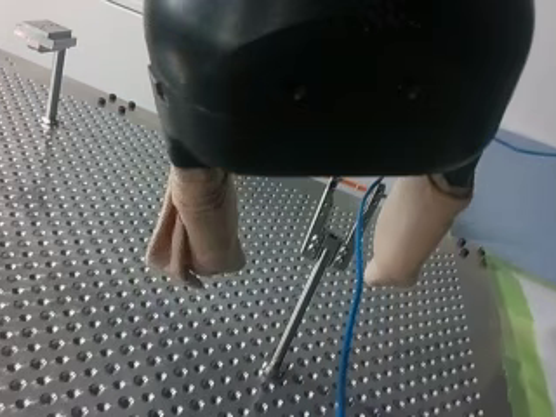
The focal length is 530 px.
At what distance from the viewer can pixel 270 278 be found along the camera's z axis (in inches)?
19.44

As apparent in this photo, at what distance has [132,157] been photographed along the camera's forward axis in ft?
2.019

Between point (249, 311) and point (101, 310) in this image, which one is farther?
point (249, 311)

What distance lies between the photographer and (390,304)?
1.715 ft

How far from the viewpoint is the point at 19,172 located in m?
0.507

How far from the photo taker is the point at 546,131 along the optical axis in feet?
4.116

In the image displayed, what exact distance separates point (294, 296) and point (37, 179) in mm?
269

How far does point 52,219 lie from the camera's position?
1.508 feet

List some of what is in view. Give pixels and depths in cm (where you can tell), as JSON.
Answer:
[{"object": "blue cable", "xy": [355, 296]}, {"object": "clip", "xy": [330, 235], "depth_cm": 33.7}]

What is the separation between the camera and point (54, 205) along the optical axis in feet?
1.573

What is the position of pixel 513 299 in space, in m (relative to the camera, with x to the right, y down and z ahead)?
(0.280, 0.109, 0.628)

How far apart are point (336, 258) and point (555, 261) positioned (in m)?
0.590

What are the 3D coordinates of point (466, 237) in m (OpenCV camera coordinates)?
(0.274, 0.042, 0.768)

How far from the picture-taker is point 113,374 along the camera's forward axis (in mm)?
339

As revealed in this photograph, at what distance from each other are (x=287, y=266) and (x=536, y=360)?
26.6cm

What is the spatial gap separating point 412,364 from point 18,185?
0.389m

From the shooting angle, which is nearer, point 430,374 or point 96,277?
point 96,277
